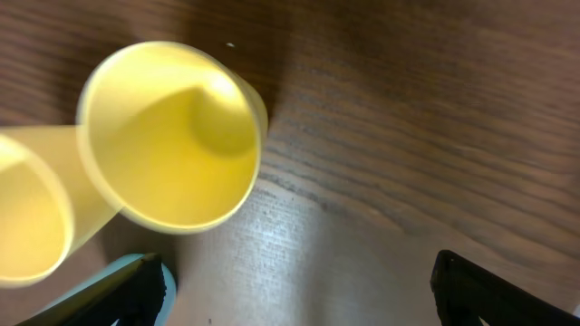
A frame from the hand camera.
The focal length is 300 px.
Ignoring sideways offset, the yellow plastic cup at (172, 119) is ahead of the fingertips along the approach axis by ten centimetres.
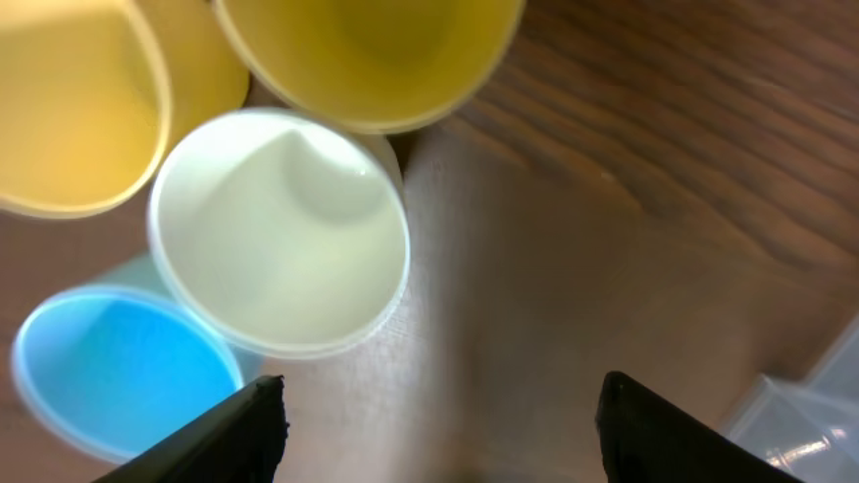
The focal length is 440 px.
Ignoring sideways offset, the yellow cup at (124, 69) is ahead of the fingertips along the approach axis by twelve centimetres.
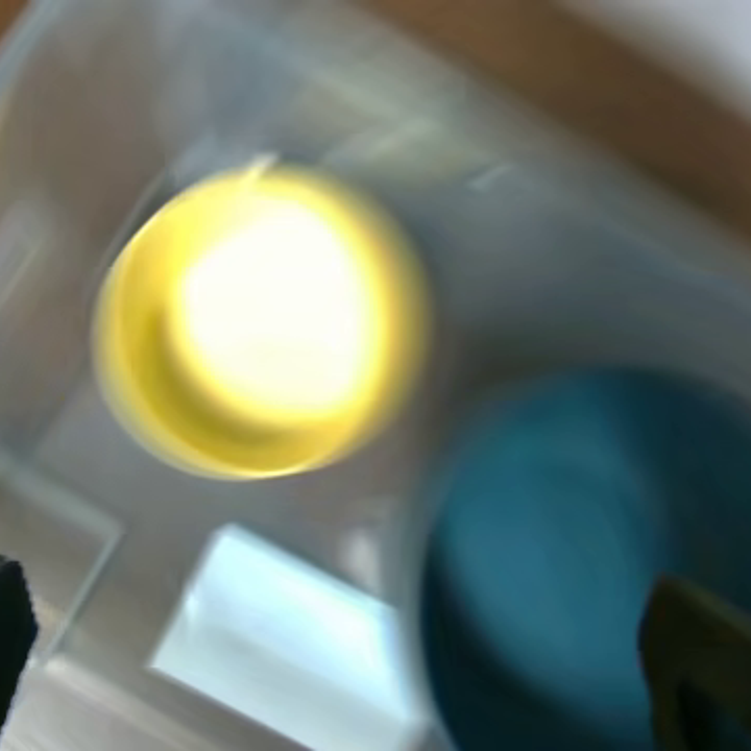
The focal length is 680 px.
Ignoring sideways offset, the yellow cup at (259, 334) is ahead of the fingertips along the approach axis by twenty-three centimetres.
